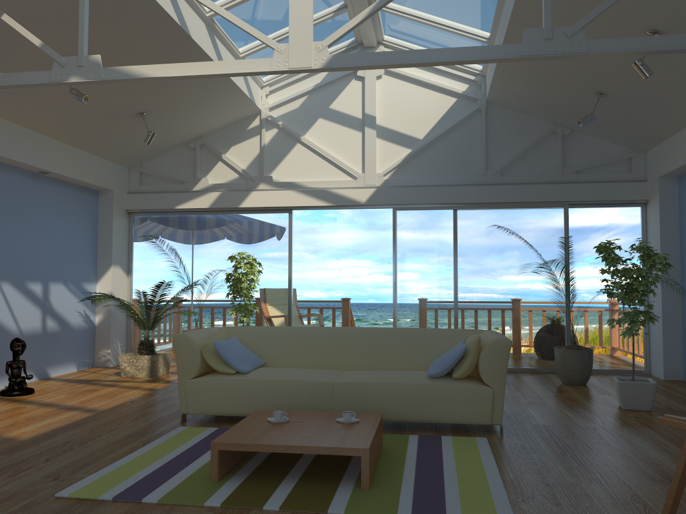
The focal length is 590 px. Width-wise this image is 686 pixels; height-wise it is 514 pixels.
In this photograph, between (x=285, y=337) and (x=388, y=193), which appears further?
(x=388, y=193)

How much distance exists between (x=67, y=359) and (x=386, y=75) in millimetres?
5088

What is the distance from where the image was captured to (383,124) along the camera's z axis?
739 centimetres

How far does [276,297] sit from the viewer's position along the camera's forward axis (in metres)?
7.50

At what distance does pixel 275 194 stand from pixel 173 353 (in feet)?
8.04

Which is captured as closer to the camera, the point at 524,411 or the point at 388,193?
the point at 524,411

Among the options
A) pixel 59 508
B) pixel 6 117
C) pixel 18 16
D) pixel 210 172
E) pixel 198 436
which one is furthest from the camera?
pixel 210 172

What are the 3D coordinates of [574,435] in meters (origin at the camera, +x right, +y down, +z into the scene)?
(1.55, 1.20, 3.98)

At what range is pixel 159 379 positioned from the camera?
639 centimetres

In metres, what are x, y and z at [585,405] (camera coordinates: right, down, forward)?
(2.03, 1.25, 4.97)

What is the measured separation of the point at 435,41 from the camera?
22.5ft

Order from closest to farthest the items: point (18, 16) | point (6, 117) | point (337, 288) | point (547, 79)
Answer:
point (18, 16) → point (6, 117) → point (547, 79) → point (337, 288)

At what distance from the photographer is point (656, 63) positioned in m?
4.81

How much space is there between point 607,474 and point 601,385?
3100 mm

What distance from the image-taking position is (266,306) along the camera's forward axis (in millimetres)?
7514

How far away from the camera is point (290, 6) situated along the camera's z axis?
11.3ft

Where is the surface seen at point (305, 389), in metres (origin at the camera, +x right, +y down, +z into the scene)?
(-0.26, 0.93, 4.16)

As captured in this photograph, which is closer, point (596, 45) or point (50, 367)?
point (596, 45)

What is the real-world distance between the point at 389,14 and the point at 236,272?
340 centimetres

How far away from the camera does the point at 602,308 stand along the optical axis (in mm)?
6918

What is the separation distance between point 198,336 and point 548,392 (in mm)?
3301

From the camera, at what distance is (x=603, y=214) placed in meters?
6.97

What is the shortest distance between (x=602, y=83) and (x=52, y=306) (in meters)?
6.11
